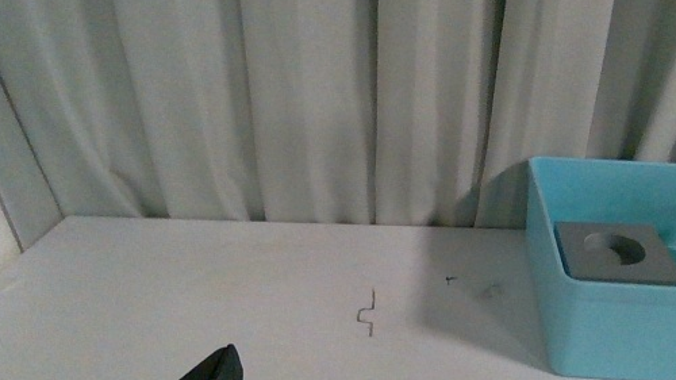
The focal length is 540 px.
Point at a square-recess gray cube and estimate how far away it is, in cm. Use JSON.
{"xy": [599, 250], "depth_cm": 47.5}
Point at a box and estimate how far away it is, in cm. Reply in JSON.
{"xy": [614, 331], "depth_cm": 41.6}
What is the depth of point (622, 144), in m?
0.603
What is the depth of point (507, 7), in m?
0.504
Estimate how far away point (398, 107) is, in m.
0.565
